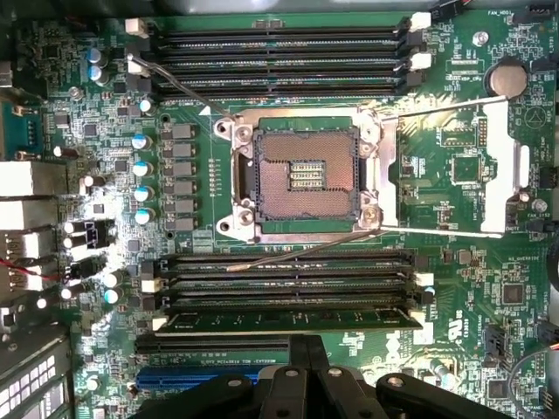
[request] the point at <225, 389> or the ram @ <219, 320> nearer to camera
[reply] point at <225, 389>
[request] Quick check: how far is the point at <507, 374> from the open CPU socket @ <306, 175> in meters? Just the number.
[reply] 0.171
[request] From the camera, how far is the open CPU socket @ <306, 175> in meters? Just the number.
[reply] 0.196
[request] Give me the range from the camera to the point at <507, 374>. Report lengths in meters. Just the number.
[reply] 0.205
[request] Checking: how far is the point at <475, 382> from my camera right now in meters? Just the number.
[reply] 0.205
[request] How far away does the point at <44, 95> sit from the point where this was shot in meters? Just the number.
[reply] 0.192
[request] If you measured straight from the point at <195, 133> to the ram @ <219, 320> with a ruler, what would you get in meters? Just the number.
[reply] 0.105
